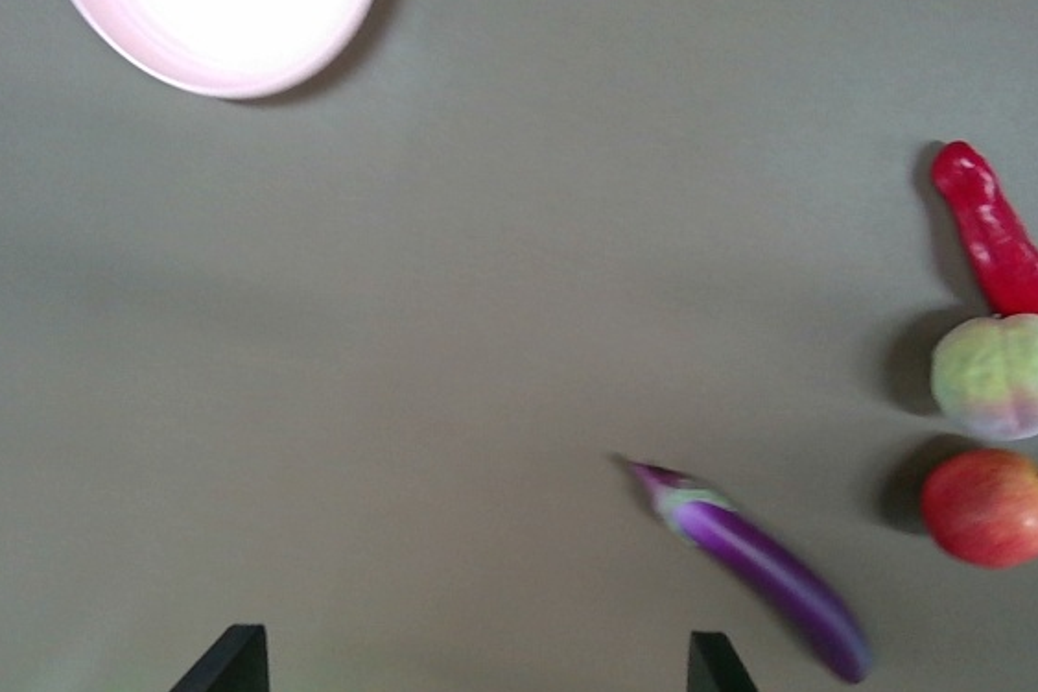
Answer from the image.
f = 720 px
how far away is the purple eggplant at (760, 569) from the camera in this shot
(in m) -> About 0.500 meters.
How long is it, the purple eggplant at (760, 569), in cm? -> About 23.1 centimeters.
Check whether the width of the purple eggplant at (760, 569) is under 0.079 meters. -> Yes.
